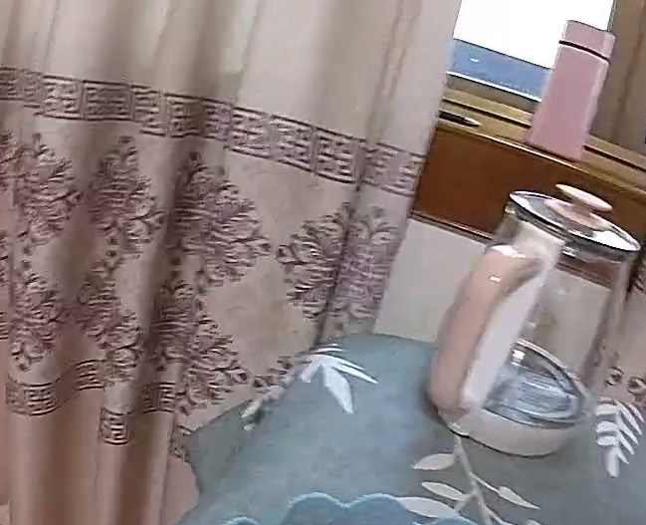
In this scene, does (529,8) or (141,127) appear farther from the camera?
(529,8)

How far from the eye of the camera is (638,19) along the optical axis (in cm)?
71.4

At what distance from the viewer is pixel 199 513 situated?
1.018 ft

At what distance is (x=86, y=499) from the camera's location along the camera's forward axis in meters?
0.873

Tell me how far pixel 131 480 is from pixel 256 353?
0.967ft

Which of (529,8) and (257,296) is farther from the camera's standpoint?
(529,8)

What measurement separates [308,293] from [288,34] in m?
0.288

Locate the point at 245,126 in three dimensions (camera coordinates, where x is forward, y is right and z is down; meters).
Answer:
(0.668, -0.084, -0.153)

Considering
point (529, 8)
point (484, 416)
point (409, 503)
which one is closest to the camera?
point (409, 503)

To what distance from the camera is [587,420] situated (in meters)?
0.543

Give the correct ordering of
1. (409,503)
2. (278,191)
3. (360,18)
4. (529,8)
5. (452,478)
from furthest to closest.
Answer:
(529,8), (278,191), (360,18), (452,478), (409,503)

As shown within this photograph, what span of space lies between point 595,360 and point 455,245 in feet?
0.835

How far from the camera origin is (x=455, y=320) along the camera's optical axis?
419 millimetres

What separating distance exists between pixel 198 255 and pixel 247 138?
6.11 inches

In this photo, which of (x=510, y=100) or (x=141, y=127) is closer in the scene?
(x=141, y=127)

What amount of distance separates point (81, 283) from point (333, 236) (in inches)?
13.52

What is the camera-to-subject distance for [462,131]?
0.677 meters

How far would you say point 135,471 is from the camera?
2.631ft

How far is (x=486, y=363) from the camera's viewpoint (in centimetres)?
45.2

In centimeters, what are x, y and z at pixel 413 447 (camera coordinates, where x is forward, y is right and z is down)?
(42.8, 6.7, 13.3)

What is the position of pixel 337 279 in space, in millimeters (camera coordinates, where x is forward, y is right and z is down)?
(721, 17, 20)

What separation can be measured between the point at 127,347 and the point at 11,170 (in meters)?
0.349

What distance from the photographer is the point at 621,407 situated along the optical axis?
58.0 cm
